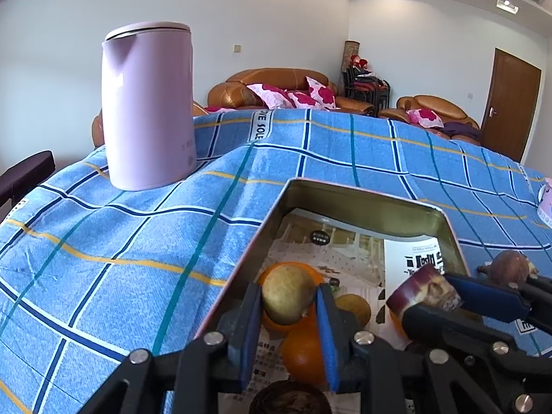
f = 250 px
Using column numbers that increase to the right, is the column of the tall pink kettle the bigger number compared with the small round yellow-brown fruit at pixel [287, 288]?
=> No.
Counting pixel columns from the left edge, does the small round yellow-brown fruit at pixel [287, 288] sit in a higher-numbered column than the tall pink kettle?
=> Yes.
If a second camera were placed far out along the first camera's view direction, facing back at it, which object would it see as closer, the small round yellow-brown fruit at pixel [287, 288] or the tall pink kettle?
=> The tall pink kettle.
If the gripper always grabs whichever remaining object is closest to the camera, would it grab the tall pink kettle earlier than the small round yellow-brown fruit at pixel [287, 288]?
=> No.
